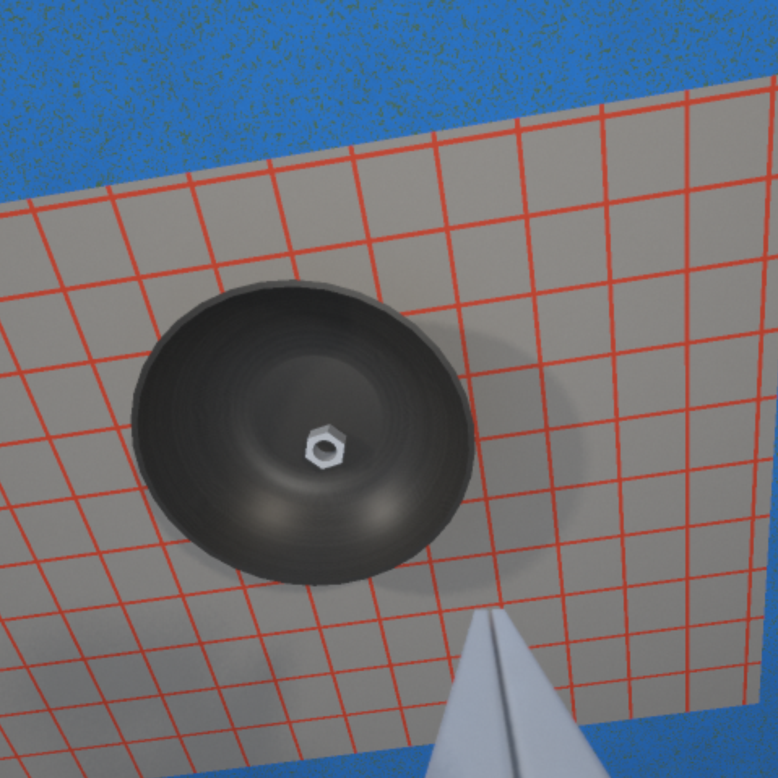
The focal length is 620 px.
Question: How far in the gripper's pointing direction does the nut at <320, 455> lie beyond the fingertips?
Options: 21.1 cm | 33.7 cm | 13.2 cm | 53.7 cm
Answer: 21.1 cm

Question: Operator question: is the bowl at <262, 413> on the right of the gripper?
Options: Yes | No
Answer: No

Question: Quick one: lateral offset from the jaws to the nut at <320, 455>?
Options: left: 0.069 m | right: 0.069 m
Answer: left: 0.069 m

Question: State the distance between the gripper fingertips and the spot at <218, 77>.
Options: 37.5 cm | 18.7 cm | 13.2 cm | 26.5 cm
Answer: 26.5 cm

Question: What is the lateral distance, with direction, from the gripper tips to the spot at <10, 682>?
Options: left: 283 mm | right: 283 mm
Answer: left: 283 mm

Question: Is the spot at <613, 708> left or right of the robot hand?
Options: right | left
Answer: right

